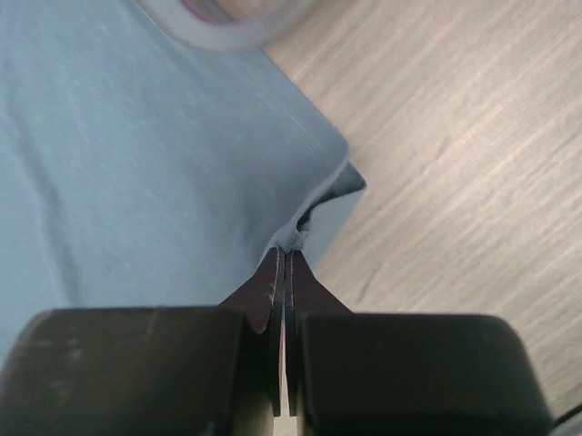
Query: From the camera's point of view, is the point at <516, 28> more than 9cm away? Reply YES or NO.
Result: YES
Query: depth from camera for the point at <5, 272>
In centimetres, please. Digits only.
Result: 30.6
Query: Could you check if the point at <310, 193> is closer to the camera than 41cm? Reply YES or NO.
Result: YES
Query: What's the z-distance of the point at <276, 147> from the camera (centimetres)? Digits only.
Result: 24.6
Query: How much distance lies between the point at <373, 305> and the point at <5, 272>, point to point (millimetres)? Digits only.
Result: 311
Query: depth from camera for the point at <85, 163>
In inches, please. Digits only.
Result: 10.9
